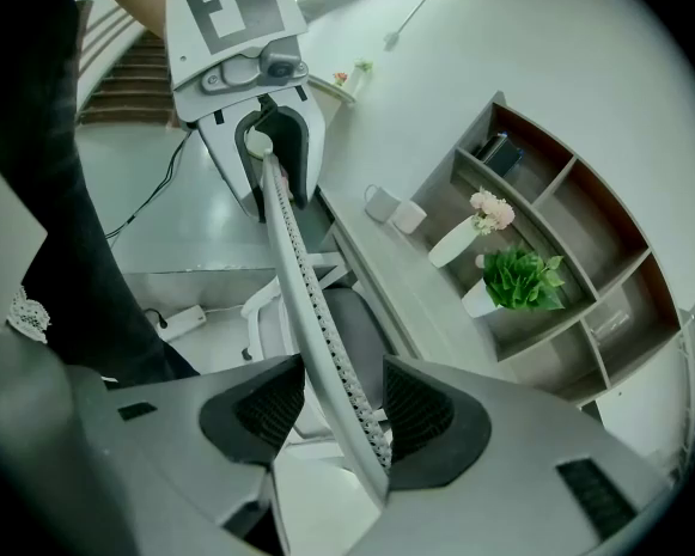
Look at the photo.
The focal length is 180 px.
Input: Please compare the point at [299, 289] and the point at [315, 157] and say which is nearer to the camera.
Output: the point at [299, 289]
Input: The point at [413, 112] or the point at [493, 270], farther from camera?
Output: the point at [413, 112]
Input: 24 in: is the point at [402, 267] farther than that from the camera?
Output: no
